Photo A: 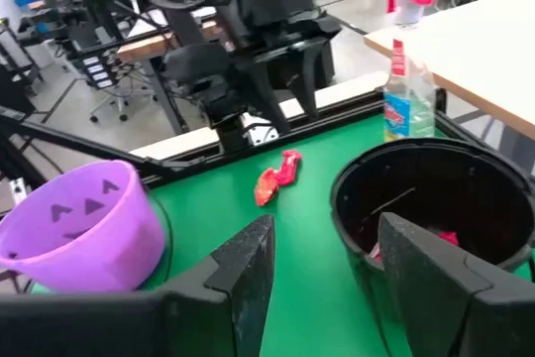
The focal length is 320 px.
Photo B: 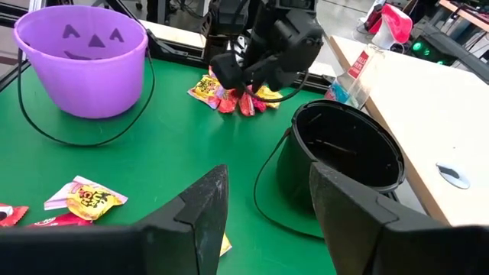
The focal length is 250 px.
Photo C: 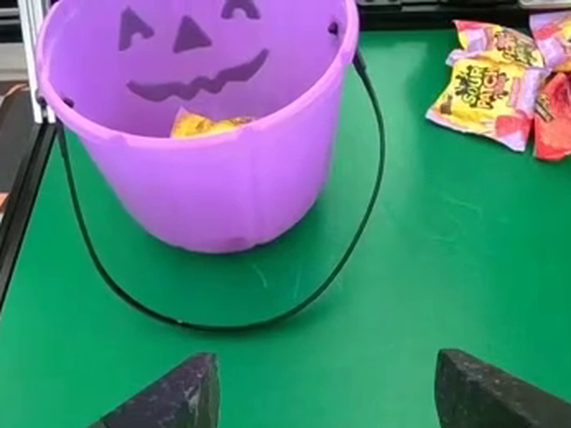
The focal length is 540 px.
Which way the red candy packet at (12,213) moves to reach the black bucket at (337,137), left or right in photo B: right.
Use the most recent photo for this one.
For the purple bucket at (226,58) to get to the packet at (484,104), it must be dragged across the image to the right.
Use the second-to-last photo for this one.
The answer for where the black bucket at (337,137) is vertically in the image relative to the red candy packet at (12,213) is up.
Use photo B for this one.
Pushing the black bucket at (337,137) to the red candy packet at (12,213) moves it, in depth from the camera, closer
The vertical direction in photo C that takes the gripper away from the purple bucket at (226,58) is down.
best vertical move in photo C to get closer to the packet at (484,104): up
